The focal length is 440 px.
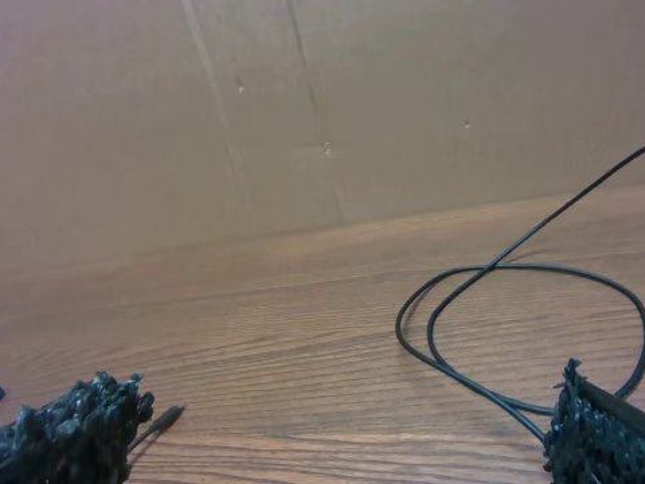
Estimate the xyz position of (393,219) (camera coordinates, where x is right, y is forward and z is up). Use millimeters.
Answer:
(103, 624, 32)

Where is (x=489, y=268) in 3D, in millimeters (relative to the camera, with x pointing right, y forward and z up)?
(176, 447, -28)

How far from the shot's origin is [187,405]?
1.275 ft

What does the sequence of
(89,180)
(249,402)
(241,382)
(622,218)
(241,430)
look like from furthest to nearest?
(89,180), (622,218), (241,382), (249,402), (241,430)

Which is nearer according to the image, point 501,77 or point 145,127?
point 501,77

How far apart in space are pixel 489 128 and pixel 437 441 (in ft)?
1.334

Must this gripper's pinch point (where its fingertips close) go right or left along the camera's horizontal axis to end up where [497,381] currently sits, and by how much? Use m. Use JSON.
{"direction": "right", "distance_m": 0.126}

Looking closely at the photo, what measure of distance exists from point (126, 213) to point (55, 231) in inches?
6.37

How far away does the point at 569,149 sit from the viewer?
534mm

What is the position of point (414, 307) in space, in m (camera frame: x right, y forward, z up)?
(0.092, 0.428, -0.065)

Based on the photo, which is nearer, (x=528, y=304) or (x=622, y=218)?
(x=528, y=304)

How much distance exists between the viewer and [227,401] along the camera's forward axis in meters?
0.380

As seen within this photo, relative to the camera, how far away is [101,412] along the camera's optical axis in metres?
0.085

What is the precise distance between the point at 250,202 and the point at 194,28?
0.817 ft

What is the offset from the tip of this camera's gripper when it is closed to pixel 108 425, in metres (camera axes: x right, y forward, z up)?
(-0.047, -0.008, -0.001)

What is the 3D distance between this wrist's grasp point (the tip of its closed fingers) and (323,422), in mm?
256

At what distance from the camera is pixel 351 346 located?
1.315 ft

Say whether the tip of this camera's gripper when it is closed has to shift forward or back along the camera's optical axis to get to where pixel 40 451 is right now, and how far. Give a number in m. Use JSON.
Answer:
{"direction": "back", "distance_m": 0.026}

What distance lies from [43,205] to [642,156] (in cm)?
92.4

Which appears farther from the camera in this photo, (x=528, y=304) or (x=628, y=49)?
(x=628, y=49)

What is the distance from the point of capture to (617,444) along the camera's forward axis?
0.071 m

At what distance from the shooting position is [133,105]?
0.660 meters

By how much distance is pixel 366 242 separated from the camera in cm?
58.4

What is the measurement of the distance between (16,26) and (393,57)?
1.801ft

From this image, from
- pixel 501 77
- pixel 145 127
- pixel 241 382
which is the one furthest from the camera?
pixel 145 127

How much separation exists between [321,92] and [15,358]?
509mm

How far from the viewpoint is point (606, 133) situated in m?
0.515
